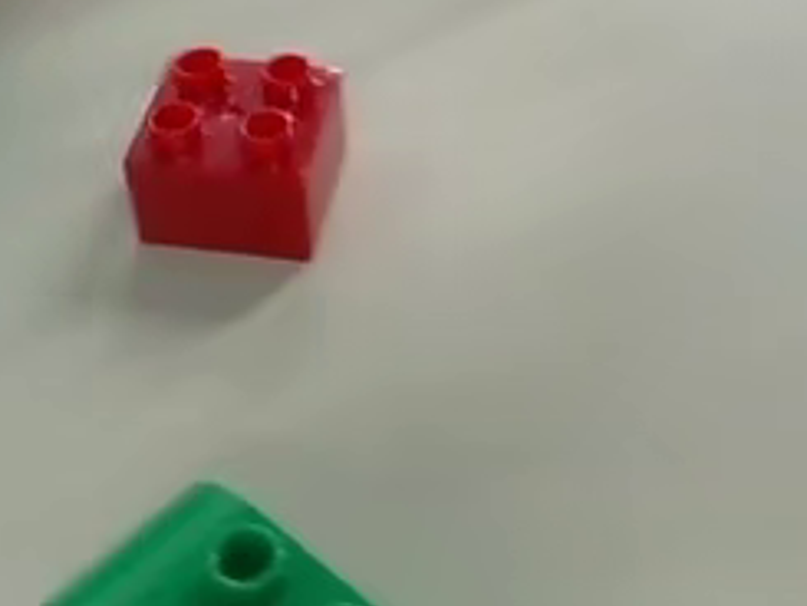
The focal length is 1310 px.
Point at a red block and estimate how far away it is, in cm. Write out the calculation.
Location: (242, 143)
Opposite edges: (135, 139), (341, 162)
Apparent size = sqrt((341 - 135)^2 + (162 - 139)^2) = 207 px
Real size: about 3.5 cm
Distance from the camera = focal length * real size / apparent size = 1310 * 3.5 / 207 = 22.1 cm
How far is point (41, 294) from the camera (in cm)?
22.2
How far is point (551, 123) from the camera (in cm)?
23.8
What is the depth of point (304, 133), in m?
0.213
